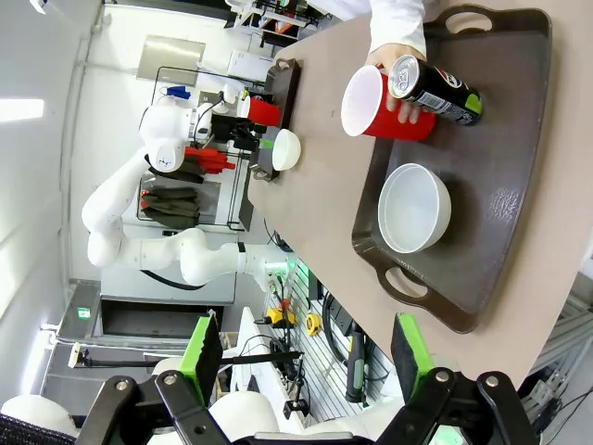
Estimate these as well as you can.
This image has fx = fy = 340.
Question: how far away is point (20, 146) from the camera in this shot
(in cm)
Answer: 229

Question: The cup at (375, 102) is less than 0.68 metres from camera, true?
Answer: Yes.

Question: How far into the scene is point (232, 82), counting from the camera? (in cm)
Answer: 424

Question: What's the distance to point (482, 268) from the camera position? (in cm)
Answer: 35

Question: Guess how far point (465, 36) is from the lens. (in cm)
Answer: 37

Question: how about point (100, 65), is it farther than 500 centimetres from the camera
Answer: No.

